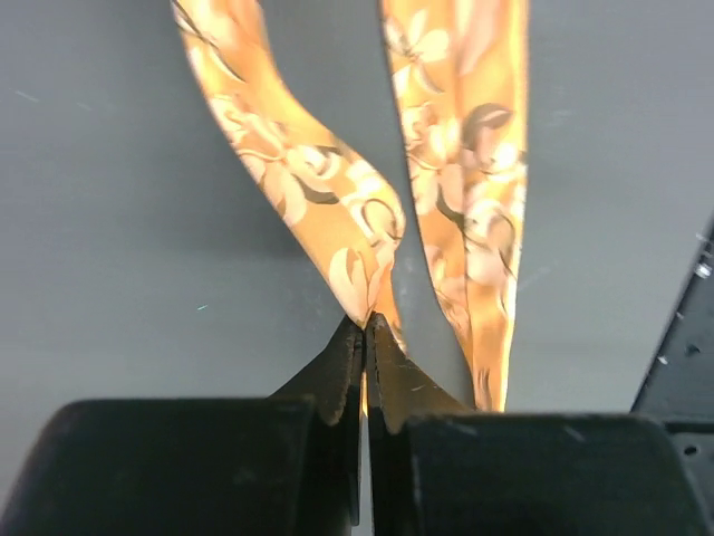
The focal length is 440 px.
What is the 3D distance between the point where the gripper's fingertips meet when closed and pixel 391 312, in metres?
0.036

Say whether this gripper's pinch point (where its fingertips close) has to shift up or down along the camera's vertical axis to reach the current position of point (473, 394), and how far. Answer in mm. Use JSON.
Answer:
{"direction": "down", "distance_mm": 40}

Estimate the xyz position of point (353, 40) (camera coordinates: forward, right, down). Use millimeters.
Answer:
(142, -3, -75)

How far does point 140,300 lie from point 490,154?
15.3 cm

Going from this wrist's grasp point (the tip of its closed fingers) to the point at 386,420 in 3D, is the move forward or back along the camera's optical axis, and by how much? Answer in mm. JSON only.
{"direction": "back", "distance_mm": 83}

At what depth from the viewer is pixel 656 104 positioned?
0.149m

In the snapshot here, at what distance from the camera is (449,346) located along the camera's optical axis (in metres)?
0.193

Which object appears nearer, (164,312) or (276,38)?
(276,38)

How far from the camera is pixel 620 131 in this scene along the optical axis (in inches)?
6.03

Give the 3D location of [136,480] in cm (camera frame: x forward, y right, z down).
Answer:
(3.1, -1.6, 1.5)

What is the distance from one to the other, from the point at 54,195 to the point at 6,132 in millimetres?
25

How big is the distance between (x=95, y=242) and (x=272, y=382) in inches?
3.75

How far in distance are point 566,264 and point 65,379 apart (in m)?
0.230

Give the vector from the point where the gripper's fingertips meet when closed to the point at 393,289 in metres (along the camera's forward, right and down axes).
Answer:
(0.032, 0.012, -0.010)

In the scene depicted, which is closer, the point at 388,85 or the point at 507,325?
the point at 388,85

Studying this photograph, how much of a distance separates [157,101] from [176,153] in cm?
1.8

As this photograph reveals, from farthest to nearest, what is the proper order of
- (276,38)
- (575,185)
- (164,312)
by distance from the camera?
(164,312)
(575,185)
(276,38)

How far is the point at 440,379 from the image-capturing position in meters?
0.201

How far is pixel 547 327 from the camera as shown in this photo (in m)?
0.189

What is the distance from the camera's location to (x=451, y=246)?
0.168m

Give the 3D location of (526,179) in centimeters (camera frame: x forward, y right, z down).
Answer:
(16.1, 6.1, -3.3)

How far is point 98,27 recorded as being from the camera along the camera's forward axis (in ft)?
0.461

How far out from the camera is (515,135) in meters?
0.152

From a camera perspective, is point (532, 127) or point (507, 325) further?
point (507, 325)

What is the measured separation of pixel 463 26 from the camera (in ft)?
0.452

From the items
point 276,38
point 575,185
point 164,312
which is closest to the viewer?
point 276,38
